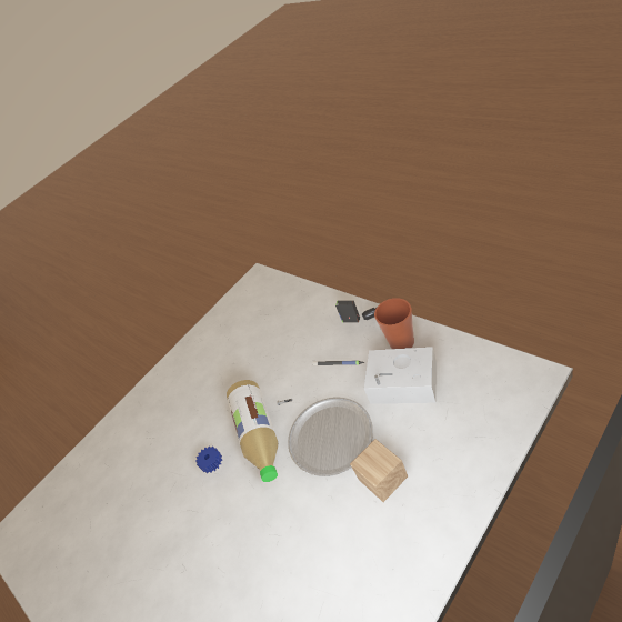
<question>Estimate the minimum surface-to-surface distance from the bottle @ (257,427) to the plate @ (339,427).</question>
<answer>0.02 m</answer>
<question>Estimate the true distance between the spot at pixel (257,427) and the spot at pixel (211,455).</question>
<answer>0.12 m</answer>
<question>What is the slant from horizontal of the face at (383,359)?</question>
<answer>0°</answer>
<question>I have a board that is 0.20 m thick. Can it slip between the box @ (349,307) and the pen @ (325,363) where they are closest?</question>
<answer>no</answer>
